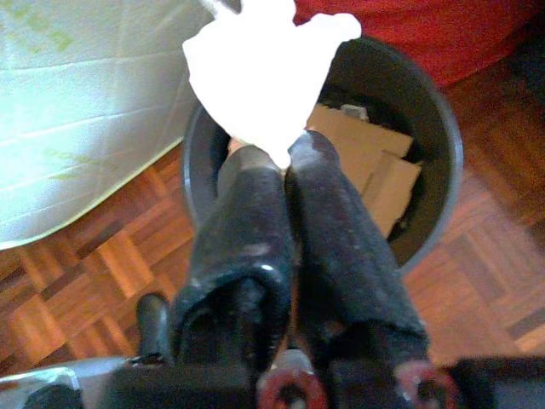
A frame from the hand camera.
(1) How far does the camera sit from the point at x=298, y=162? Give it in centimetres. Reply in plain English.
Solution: Along the camera's viewing axis, the point at x=298, y=162 is 7.6 cm out.
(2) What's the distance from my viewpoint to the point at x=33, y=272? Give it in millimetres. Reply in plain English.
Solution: In this image, the depth of the point at x=33, y=272 is roughly 702 mm.
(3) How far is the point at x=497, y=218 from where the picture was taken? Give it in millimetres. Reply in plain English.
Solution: From the viewpoint of this photo, the point at x=497, y=218 is 569 mm away.
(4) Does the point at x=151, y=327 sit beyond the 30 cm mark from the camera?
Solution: Yes.
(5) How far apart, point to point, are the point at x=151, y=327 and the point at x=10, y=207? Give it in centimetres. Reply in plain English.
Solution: Measured in 3D, the distance from the point at x=151, y=327 to the point at x=10, y=207 is 30.9 cm.
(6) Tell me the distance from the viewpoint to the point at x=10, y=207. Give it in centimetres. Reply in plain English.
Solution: In this image, the depth of the point at x=10, y=207 is roughly 46.5 cm.
